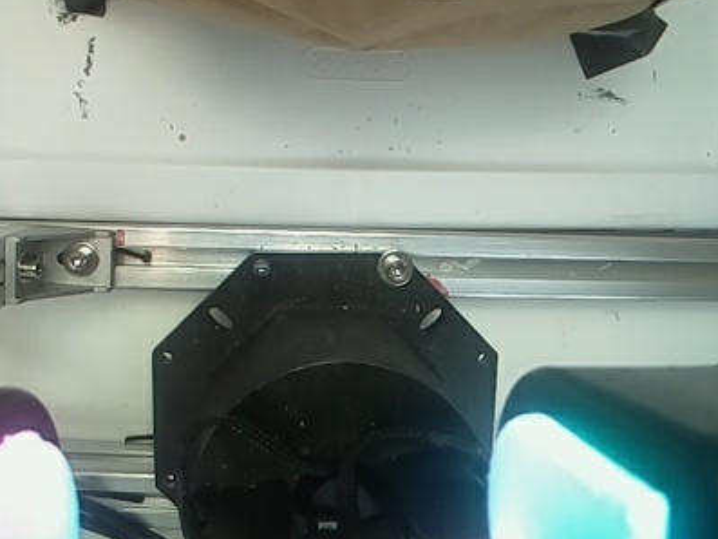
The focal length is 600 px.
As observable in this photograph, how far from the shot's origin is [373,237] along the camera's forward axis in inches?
11.32

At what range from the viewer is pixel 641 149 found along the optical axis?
0.295 metres

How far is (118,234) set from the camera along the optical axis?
0.268m

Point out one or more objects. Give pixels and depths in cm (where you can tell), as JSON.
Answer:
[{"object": "white lid", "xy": [340, 116]}, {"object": "metal rail", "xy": [201, 266], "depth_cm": 27.9}]

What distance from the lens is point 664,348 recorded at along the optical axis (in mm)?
323

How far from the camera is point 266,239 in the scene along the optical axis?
11.02 inches
